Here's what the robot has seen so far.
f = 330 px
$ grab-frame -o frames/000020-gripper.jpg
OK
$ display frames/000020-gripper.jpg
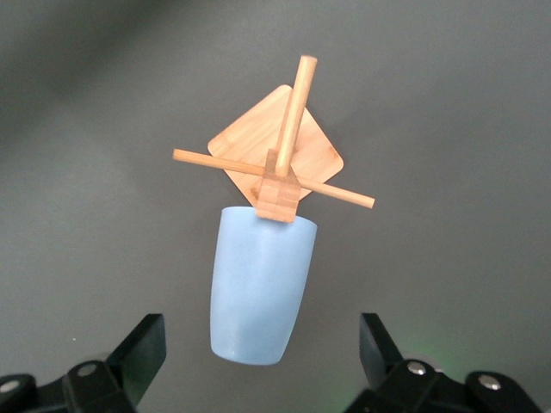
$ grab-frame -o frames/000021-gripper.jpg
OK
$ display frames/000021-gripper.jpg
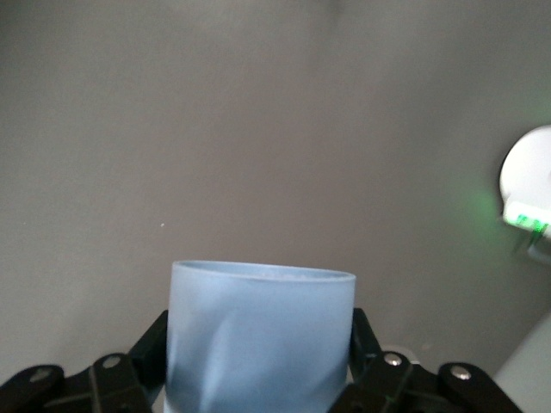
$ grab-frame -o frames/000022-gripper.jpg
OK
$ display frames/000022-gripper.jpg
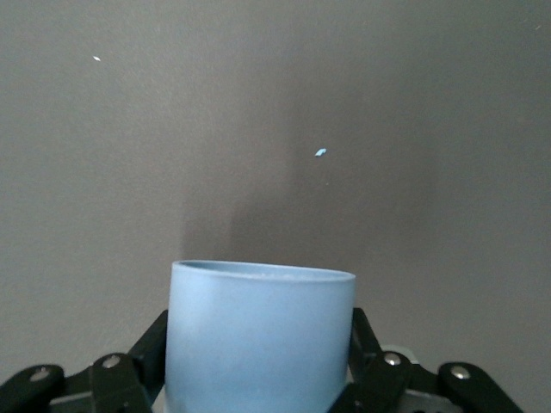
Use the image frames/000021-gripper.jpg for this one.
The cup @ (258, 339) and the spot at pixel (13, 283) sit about fifty-nine centimetres from each other.
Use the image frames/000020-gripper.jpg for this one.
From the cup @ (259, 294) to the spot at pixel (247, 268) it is two centimetres.
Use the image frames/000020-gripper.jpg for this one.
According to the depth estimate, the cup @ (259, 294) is twenty-three centimetres from the camera.
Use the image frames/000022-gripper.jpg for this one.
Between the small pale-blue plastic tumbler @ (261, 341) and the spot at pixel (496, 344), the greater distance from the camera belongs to the spot at pixel (496, 344).
